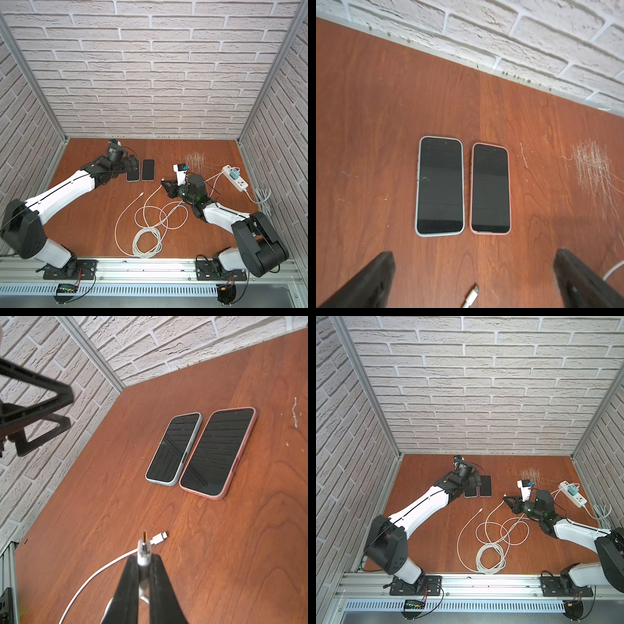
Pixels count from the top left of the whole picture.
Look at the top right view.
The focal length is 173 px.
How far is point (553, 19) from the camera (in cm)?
34.6
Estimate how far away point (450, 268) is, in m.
0.252
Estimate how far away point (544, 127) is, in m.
0.415
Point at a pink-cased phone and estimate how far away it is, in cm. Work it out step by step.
Pixel: (490, 186)
Opposite edges: (471, 188), (509, 188)
Size in the image = 509 − 471 = 38 px
Physical size ≈ 7.1 cm
Depth = focal length × physical size ÷ size in the image = 173 × 7.1 ÷ 38 = 32.3 cm
